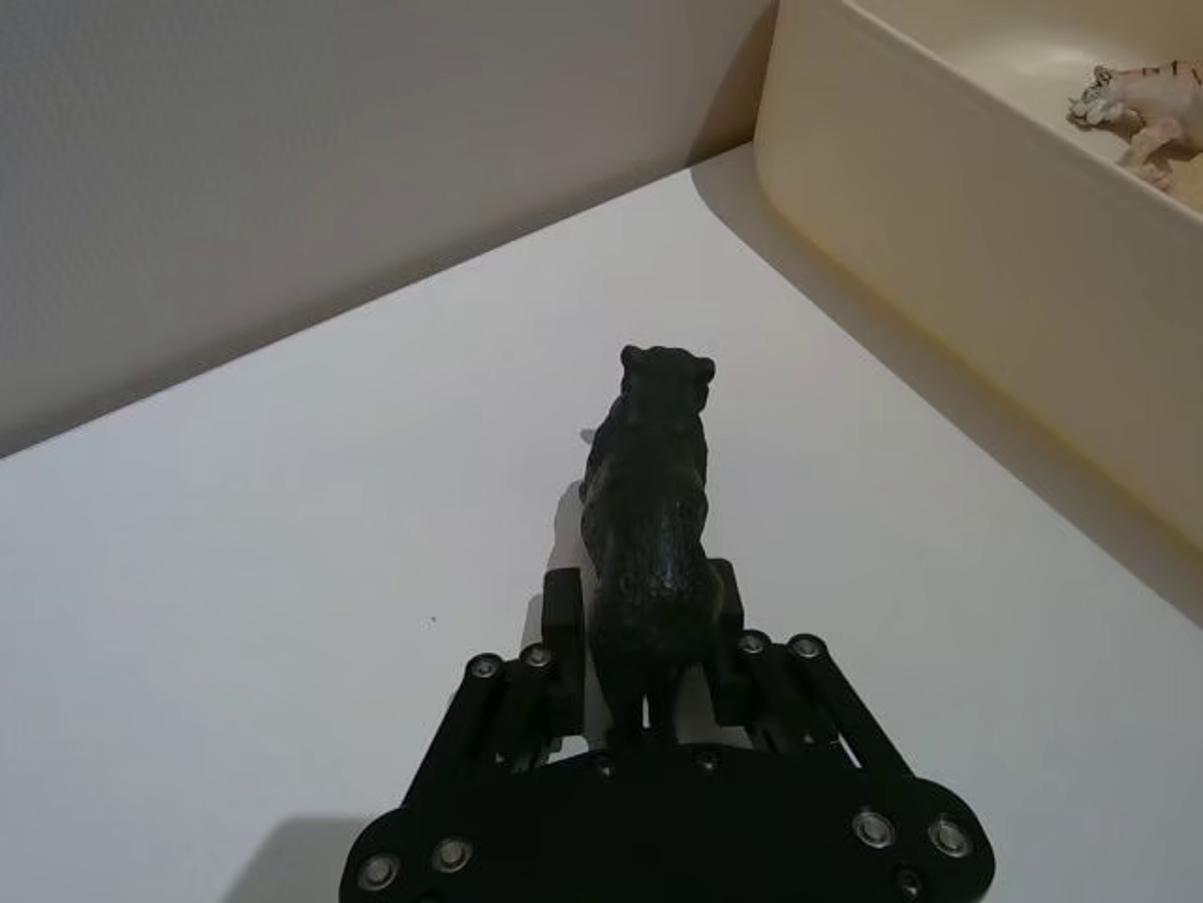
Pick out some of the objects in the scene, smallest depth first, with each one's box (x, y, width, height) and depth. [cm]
- cream plastic bin: [756, 0, 447, 547]; 19.2 cm
- white tiger figurine: [1070, 60, 133, 130]; 29.6 cm

